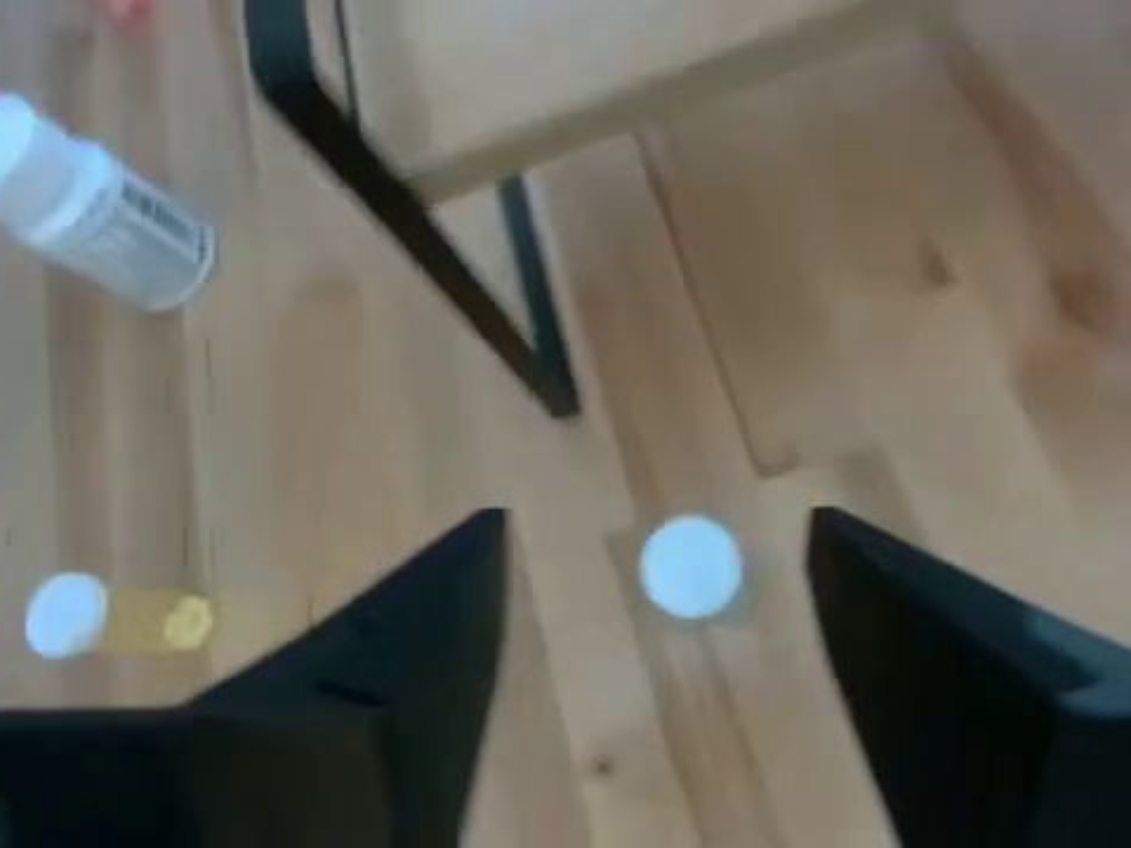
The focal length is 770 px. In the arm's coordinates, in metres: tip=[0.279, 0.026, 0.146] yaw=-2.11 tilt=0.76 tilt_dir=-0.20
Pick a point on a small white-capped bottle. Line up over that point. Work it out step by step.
Small white-capped bottle: at (689, 568)
Where the gripper would land: (769, 629)
Error right in the picture ≈ -0.014 m
Error up in the picture ≈ 0.012 m
Picture right, in the arm's axes = (cos(yaw), sin(yaw)) = (cos(-2.11), sin(-2.11)) = (-0.513, -0.858)
Picture up, in the arm's axes = (-sin(yaw), cos(yaw)) = (0.858, -0.513)
Move = error right * picture right + error up * picture up = -0.014 * (-0.513, -0.858) + 0.012 * (0.858, -0.513) = (0.017, 0.006) m
Target = tip + move = (0.279, 0.026) + (0.017, 0.006) = (0.296, 0.032) m
Length of the move = sqrt(0.017^2 + 0.006^2) = 0.018 m
Lined up to begin with (within 0.02 m)? 0.018 < 0.02, so yes
